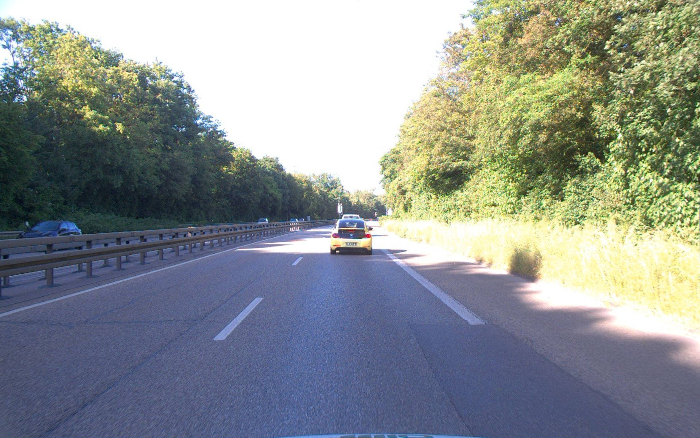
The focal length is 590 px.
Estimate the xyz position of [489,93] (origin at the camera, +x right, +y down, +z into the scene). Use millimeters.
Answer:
(6405, -5544, 28230)

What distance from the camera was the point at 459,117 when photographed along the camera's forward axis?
37.8 m

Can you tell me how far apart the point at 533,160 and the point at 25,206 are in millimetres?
35545

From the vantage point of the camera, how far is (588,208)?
1970cm

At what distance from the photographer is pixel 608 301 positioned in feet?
36.9

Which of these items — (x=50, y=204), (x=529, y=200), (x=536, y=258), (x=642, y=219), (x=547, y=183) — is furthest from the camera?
(x=50, y=204)

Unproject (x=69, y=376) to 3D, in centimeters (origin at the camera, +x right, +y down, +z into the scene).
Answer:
(-269, 144, 551)

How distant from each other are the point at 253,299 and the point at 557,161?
18110 millimetres

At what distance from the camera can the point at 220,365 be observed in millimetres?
6075

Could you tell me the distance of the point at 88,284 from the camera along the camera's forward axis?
12.7 m

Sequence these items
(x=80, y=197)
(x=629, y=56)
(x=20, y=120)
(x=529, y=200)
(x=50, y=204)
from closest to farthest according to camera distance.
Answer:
(x=629, y=56)
(x=529, y=200)
(x=20, y=120)
(x=50, y=204)
(x=80, y=197)

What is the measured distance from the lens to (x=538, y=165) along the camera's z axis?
91.8ft

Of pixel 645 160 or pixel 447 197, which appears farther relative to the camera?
pixel 447 197

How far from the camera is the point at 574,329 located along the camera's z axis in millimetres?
8341

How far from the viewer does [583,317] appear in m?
9.47

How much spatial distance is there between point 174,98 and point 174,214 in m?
14.4

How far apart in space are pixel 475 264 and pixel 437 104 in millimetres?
20267

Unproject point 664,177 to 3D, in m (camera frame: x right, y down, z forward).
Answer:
(7.98, -0.94, 15.20)

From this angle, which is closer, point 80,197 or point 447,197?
point 447,197

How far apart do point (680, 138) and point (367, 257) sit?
39.0 feet

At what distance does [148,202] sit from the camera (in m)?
70.1

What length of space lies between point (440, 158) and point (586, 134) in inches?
653

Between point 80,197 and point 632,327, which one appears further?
point 80,197
